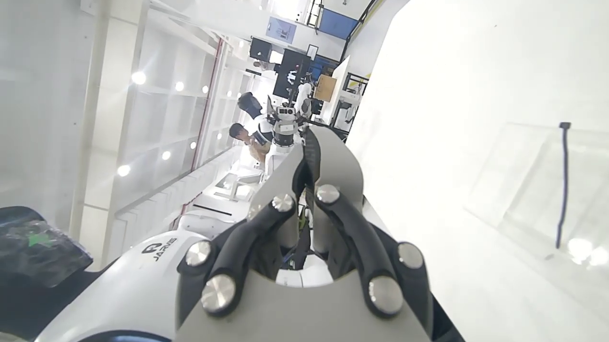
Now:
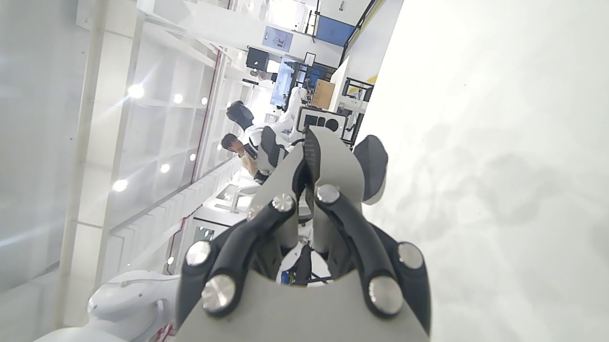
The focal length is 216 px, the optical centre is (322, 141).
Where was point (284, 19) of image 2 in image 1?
[287, 7]
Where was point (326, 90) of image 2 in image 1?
[328, 85]
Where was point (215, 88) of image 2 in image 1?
[216, 77]
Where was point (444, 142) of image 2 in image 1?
[400, 125]
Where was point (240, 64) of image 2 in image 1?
[241, 52]
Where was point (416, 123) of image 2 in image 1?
[389, 115]
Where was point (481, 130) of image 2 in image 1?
[413, 119]
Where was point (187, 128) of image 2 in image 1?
[193, 116]
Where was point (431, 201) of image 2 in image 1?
[392, 157]
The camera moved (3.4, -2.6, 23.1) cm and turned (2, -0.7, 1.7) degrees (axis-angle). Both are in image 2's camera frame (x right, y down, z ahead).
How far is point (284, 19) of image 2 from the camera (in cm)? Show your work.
Same point in image 1: (287, 7)
Lens distortion: small
Corrected for the turn = (287, 7) rotated by (-2, 0.7, -1.7) degrees = (287, 18)
Parallax in x = 287 − 284 = 3 px, too small to triangulate
Estimated depth ≈ 496.3 cm
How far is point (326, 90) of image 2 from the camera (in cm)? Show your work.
Same point in image 1: (328, 85)
Lens distortion: small
Corrected for the turn = (328, 85) rotated by (-2, 0.7, -1.7) degrees = (329, 93)
Parallax in x = 329 − 326 = 3 px, too small to triangulate
Estimated depth ≈ 188.7 cm
